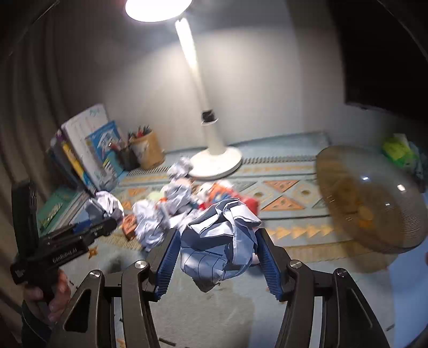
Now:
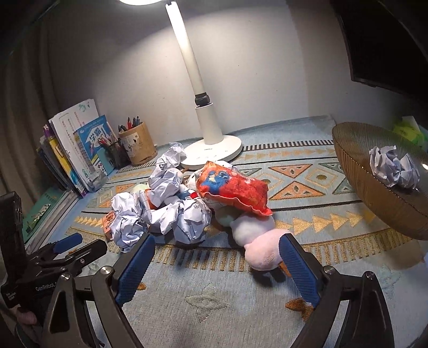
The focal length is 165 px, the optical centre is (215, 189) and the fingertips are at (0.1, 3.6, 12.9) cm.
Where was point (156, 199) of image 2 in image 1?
[172, 208]
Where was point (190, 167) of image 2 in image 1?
[197, 178]
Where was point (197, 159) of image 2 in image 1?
[203, 170]
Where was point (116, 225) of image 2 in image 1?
[141, 229]
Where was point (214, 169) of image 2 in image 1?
[220, 190]
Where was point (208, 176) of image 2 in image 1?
[215, 195]
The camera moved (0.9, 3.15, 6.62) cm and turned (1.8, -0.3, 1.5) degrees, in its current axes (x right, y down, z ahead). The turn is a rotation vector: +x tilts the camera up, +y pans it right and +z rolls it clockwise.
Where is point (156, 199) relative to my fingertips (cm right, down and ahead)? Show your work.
Same point in image 1: (172, 208)
Lens distortion: too large to triangulate
Depth ≈ 21.7 cm
Right of the camera ≈ -8.2 cm
Down from the camera ≈ 1.3 cm
Offset = (right, down, depth) − fingertips = (-8.2, 1.3, 21.7) − (0.1, 3.6, 12.9) = (-8.3, -2.3, 8.8) cm
Between the fingers? no
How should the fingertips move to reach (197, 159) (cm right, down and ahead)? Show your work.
Same point in image 1: (203, 170)
Lens distortion: small
Without the rotation = (203, 170) rotated by (-1.8, 0.3, -1.5) degrees = (203, 176)
Disparity in y = 176 − 159 = 17 px
Pixels from centre = 176 − 189 = -13 px
Depth = (focal length × move down − pixels from centre × move ahead) / disparity = (165 × 3.15 − (-13) × 6.62) / 17 = (519.75 − (-86.06)) / 17 = 605.81 / 17 = 35.6 cm
Right of the camera ≈ -4.1 cm
Down from the camera ≈ -6.7 cm
Offset = (right, down, depth) − fingertips = (-4.1, -6.7, 35.6) − (0.1, 3.6, 12.9) = (-4.2, -10.3, 22.7) cm
Between the fingers? no
